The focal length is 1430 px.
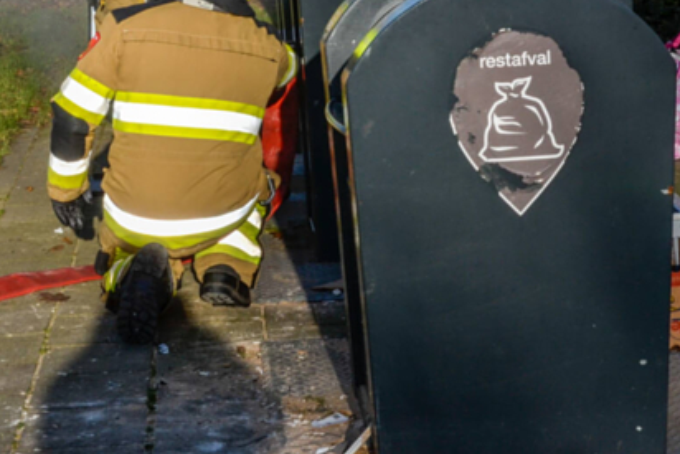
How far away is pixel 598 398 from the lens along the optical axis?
12.4 ft

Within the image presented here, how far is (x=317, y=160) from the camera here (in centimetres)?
566

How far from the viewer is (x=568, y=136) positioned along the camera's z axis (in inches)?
139

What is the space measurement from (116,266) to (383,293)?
177cm

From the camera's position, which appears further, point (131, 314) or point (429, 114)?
point (131, 314)

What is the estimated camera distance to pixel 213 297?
5128 millimetres

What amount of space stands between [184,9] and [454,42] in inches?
62.4

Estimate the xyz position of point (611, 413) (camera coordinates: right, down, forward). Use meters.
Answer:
(0.72, 0.49, 3.80)

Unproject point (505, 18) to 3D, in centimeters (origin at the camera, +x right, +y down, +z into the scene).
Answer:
(41, -51, 346)

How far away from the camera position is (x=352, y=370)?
4264mm

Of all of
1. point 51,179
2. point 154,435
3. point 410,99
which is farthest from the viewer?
point 51,179

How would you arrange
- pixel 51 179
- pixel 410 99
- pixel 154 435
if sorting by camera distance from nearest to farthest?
pixel 410 99 → pixel 154 435 → pixel 51 179

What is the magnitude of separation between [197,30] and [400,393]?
1664mm

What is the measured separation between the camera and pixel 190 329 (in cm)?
508

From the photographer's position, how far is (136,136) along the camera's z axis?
4928 millimetres

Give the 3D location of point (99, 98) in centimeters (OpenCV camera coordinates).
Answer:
(-81, -43, 485)

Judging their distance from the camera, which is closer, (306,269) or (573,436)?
(573,436)

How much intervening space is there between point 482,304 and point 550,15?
76cm

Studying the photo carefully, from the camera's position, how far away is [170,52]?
4.79 m

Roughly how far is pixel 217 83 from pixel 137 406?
1.16m

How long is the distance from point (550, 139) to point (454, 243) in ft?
1.17

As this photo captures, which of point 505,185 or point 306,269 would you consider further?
point 306,269

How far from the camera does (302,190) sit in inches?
274
